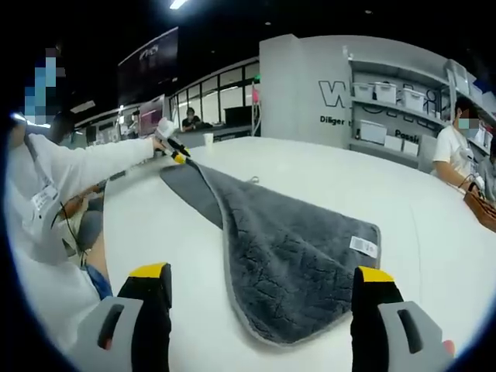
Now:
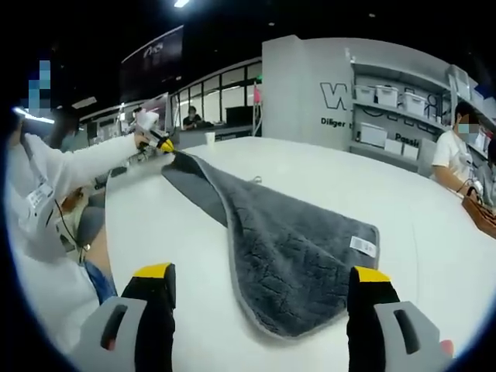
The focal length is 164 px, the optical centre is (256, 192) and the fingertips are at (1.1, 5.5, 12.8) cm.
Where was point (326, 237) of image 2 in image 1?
[324, 237]
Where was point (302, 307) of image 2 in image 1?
[298, 312]
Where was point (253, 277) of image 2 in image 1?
[248, 281]
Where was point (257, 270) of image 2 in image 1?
[252, 273]
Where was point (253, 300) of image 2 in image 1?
[246, 304]
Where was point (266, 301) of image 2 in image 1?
[261, 305]
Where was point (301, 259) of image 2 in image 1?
[298, 261]
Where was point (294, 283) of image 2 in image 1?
[290, 287]
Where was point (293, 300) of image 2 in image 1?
[288, 305]
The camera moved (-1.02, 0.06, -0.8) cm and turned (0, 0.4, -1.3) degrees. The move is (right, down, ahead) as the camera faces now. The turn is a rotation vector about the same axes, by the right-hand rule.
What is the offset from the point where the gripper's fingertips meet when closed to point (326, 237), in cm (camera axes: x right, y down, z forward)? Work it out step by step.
In image 1: (324, 237)
Lens distortion: small
Without the rotation = (324, 237) rotated by (0, -0.4, 1.3) degrees = (322, 238)
Shift in x = 322 - 326 = -4 px, too small to triangulate
Depth: about 25.6 cm
Right of the camera: about 12.0 cm
Down from the camera: about 7.8 cm
From the fingertips = (right, down, depth) - fingertips = (12.0, 7.8, 25.6) - (1.1, 5.5, 12.8) = (10.9, 2.3, 12.8) cm
Would closing now pinch that exact spot? no
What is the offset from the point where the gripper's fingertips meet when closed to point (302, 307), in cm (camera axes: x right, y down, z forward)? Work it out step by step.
In image 1: (298, 312)
Lens distortion: too large to triangulate
Depth: about 14.8 cm
Right of the camera: about 5.2 cm
Down from the camera: about 13.1 cm
From the fingertips = (right, down, depth) - fingertips = (5.2, 13.1, 14.8) - (1.1, 5.5, 12.8) = (4.1, 7.6, 2.0) cm
Would closing now pinch that exact spot? no
